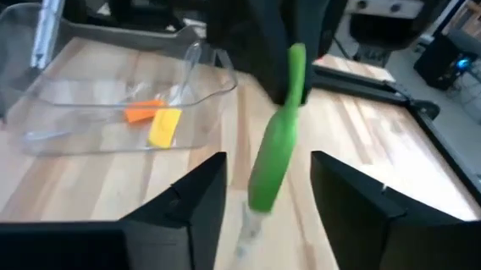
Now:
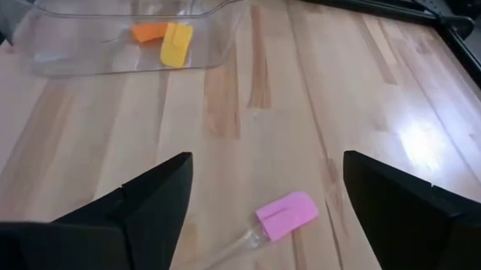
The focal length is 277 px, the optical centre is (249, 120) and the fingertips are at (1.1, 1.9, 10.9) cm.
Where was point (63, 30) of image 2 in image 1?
[58, 112]
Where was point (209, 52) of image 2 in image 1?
[195, 135]
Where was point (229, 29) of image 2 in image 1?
[215, 113]
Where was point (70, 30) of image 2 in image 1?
[64, 112]
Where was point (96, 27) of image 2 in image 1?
[91, 111]
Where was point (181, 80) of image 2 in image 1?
[167, 159]
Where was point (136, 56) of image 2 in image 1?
[126, 134]
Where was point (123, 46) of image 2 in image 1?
[114, 125]
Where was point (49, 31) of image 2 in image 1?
[44, 115]
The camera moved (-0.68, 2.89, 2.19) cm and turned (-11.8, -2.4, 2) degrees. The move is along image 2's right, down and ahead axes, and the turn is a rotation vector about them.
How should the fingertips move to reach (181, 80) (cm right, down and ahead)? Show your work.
In image 1: (167, 159)
Lens distortion: small
Without the rotation = (167, 159) rotated by (11.8, 2.4, -2) degrees = (181, 104)
Disparity in y = 104 − 80 = 24 px
Pixels from centre = 104 − 120 = -16 px
Depth = (focal length × move down − pixels from centre × move ahead) / disparity = (277 × 2.89 − (-16) × 2.19) / 24 = (800.53 − (-35.04)) / 24 = 835.57 / 24 = 34.8 cm
Right of the camera = (x − centre x) × depth / focal length = (181 − 249) × 34.8 / 277 = -8.5 cm
Down from the camera = (y − centre y) × depth / focal length = (80 − 120) × 34.8 / 277 = -5.0 cm
From the fingertips = (right, down, depth) − fingertips = (-8.5, -5.0, 34.8) − (1.1, 1.9, 10.9) = (-9.6, -6.9, 23.9) cm
Between the fingers? no
